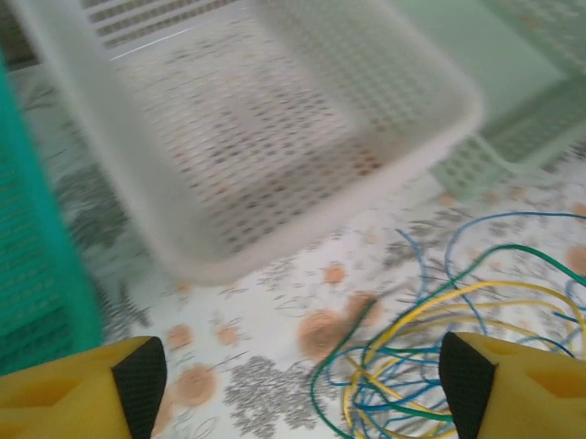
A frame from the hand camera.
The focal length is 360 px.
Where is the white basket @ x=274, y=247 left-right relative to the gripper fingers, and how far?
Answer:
15 mm to the left, roughly.
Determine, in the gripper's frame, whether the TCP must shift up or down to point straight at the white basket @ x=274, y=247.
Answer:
Move down.
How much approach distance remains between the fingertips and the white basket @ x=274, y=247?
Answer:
The white basket @ x=274, y=247 is 112 mm ahead.
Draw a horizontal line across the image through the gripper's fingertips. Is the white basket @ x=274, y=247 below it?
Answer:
No.
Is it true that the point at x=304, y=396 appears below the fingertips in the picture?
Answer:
Yes.
